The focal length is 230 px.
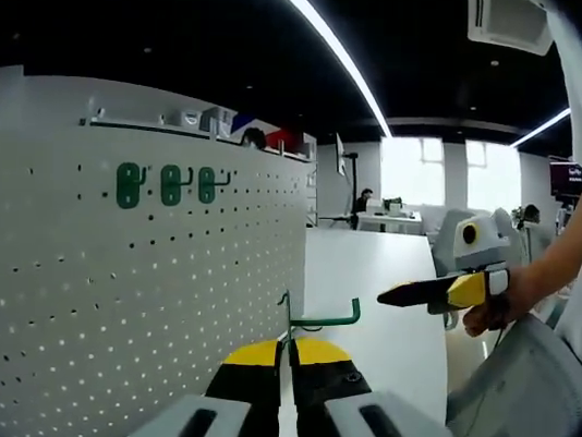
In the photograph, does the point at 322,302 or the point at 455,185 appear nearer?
the point at 322,302

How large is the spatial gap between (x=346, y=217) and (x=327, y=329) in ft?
5.85

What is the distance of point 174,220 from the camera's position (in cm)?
23.3

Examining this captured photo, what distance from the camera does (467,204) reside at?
4410 mm

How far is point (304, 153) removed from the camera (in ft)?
16.12

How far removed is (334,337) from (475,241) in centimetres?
35.9

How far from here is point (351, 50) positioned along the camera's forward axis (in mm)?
2394

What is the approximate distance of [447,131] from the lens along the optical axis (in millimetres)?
4425

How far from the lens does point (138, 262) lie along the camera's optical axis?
0.20 m

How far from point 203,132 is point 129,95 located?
3.627ft

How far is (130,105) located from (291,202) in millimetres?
2757

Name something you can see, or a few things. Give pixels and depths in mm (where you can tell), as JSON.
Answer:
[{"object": "white table", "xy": [374, 290]}, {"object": "green wire hook", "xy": [323, 320]}, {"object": "white pegboard", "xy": [94, 315], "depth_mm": 144}]

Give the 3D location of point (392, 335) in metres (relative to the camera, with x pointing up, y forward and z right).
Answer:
(-0.261, 0.440, 0.236)

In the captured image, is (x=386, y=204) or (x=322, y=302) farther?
(x=386, y=204)

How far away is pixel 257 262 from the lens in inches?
14.51

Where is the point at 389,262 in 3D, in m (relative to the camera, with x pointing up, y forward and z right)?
(-0.203, 1.023, 0.475)

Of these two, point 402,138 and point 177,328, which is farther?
point 402,138

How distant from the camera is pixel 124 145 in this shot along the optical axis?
17.3 cm
